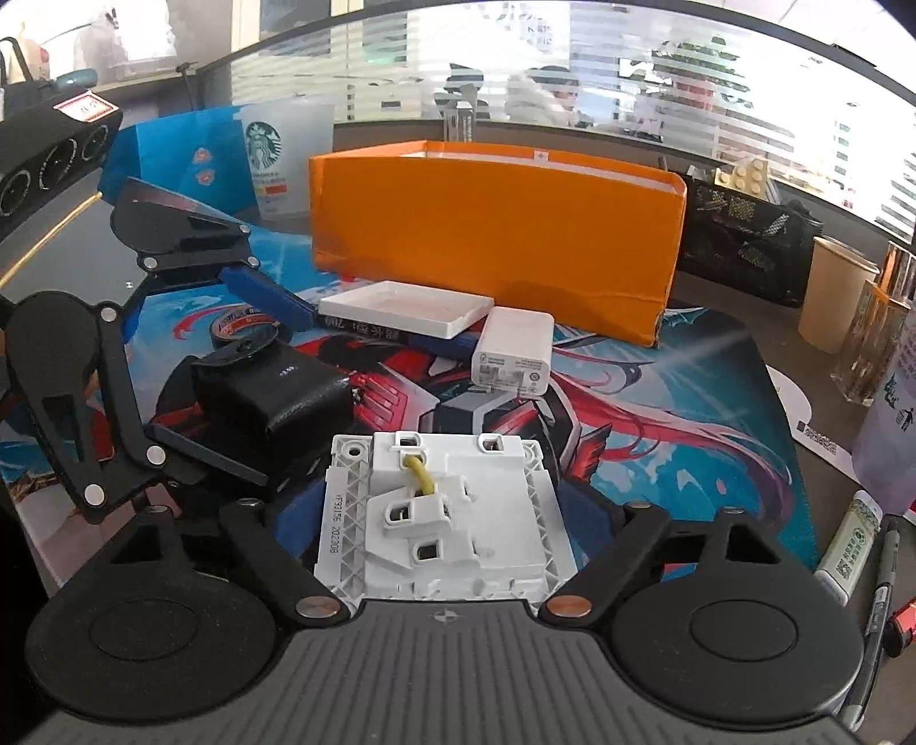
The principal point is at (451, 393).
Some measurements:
Roughly where is the charger relative to the camera, in inches? Use x right, y up, z backward for the axes and give x, y, z.
Answer: [1.4, 0.6, -8.2]
Suppose the camera sits at the origin with axes x right, y up, z backward. Where, in inches, is the tape roll?
Answer: [-5.4, 1.5, -10.5]
